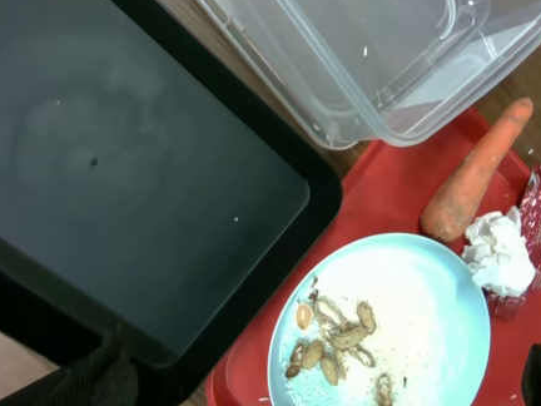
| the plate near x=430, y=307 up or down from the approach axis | down |
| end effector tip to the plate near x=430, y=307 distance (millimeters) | 249 |
